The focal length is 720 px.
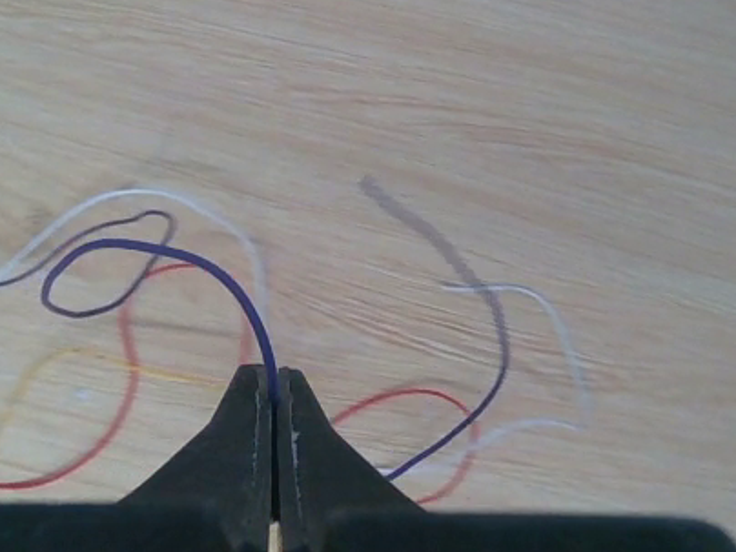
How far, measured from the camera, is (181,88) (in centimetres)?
37.3

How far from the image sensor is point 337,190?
0.385 m

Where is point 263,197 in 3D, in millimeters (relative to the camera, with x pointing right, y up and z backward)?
(-55, 41, -374)

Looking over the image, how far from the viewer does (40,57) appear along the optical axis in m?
0.358

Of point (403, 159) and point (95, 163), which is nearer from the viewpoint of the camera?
point (95, 163)

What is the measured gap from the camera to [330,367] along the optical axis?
36.7 centimetres

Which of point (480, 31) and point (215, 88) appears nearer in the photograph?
point (215, 88)

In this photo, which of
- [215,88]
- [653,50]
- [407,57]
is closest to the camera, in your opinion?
[215,88]

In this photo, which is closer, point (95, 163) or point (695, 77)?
point (95, 163)

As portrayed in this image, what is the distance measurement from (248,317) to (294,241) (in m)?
0.047

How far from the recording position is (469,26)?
1.384 ft

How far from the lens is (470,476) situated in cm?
37.4

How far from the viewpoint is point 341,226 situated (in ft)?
1.252

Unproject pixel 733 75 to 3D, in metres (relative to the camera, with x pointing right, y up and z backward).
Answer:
(0.220, 0.121, -0.459)

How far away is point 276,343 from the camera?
36.2 cm

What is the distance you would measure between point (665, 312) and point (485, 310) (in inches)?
4.23

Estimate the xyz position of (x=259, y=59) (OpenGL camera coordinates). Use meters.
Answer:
(-0.059, 0.117, -0.387)

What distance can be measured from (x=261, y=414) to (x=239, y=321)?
253mm

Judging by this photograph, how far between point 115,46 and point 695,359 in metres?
0.361

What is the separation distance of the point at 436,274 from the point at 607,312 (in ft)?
0.329

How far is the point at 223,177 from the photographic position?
37.1cm

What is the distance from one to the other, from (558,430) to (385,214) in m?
0.148

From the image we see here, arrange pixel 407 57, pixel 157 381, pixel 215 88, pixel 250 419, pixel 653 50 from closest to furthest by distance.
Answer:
pixel 250 419, pixel 157 381, pixel 215 88, pixel 407 57, pixel 653 50
